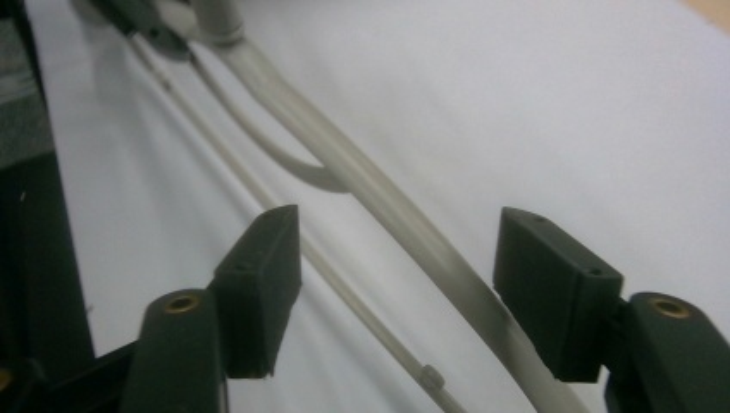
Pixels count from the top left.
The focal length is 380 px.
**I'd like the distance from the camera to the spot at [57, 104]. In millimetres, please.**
265 mm

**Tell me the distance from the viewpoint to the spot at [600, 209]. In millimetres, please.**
233 mm

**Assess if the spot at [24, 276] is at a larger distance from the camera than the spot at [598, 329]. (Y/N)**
Y

